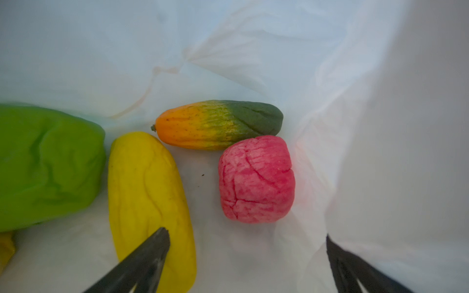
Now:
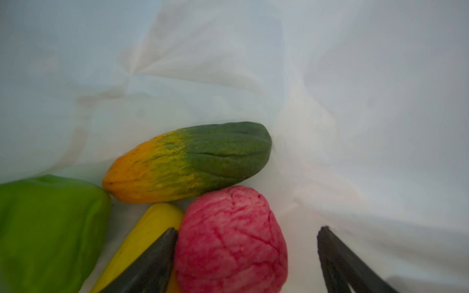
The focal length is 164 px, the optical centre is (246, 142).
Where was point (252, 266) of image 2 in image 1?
moved
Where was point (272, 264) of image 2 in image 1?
moved
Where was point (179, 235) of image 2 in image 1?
moved
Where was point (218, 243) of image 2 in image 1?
moved
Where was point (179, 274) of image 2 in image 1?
moved
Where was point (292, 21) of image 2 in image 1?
[313, 25]
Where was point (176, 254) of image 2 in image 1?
moved
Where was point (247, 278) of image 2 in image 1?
moved
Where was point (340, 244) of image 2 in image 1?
on the gripper
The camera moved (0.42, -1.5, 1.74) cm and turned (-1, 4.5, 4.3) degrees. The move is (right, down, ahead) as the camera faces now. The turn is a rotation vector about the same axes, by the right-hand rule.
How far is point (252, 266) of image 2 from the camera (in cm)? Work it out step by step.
Match in image 1: it moved, so can't triangulate
Estimated depth ≈ 8.1 cm
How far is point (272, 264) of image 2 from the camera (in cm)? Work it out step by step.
Match in image 1: it moved, so can't triangulate
Estimated depth ≈ 8.5 cm
